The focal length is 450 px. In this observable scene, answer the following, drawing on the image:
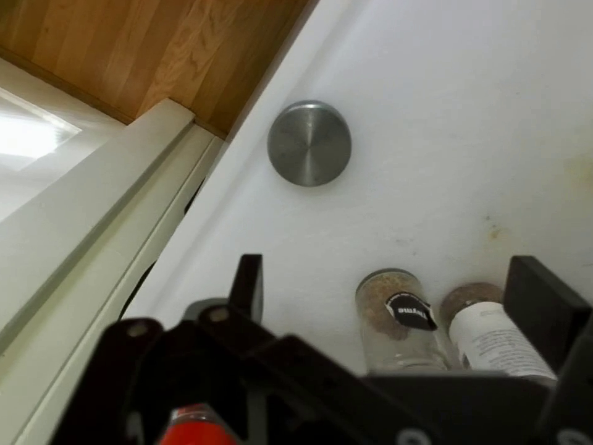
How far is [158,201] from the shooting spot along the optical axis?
786mm

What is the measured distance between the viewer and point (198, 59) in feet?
3.710

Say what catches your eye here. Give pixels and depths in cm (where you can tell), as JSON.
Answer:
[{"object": "jar", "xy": [389, 340], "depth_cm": 21.2}, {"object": "thyme label", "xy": [413, 310], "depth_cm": 23.8}, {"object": "grey lid", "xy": [309, 143], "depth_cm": 23.2}, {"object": "red-capped bottle", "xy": [198, 432]}]

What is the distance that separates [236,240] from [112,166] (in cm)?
56.1

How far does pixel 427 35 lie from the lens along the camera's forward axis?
22.0 cm

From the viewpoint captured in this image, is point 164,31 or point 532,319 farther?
point 164,31

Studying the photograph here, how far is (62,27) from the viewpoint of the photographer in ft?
3.619

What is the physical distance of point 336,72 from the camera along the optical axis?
0.756ft

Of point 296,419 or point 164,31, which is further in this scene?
point 164,31

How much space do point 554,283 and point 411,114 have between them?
0.130 m

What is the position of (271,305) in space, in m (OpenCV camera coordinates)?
(-0.017, 0.055, 0.298)

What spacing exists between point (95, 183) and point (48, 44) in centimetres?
65.2

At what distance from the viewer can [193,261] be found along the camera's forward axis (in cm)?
28.6

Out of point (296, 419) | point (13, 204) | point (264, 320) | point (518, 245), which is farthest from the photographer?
point (13, 204)

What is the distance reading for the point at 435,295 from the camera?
29.1 cm

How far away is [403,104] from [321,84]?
0.044 metres

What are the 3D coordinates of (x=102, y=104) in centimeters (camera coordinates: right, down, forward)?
(-50.9, -31.0, 119.0)

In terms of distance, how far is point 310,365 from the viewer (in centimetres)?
8.9
